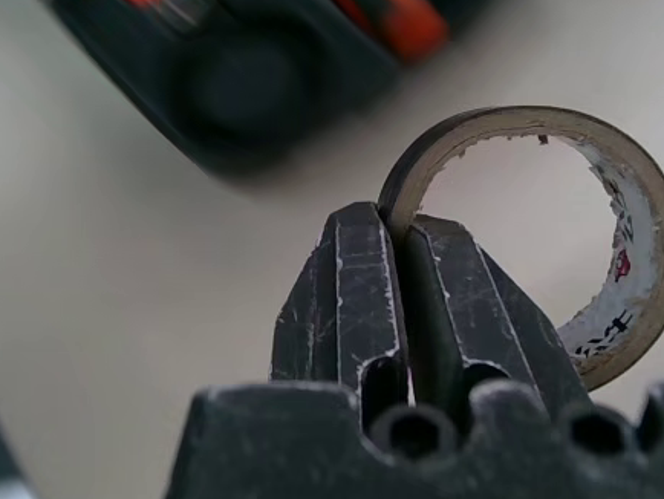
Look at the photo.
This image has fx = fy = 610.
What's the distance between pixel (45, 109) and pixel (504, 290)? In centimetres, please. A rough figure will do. 20 cm.
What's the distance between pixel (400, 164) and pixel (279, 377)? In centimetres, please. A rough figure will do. 5 cm.
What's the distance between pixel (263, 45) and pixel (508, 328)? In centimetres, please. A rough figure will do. 16 cm.
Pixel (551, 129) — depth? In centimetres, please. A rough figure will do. 10 cm.
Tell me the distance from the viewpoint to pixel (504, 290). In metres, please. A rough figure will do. 0.08 m.
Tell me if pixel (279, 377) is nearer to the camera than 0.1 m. Yes.
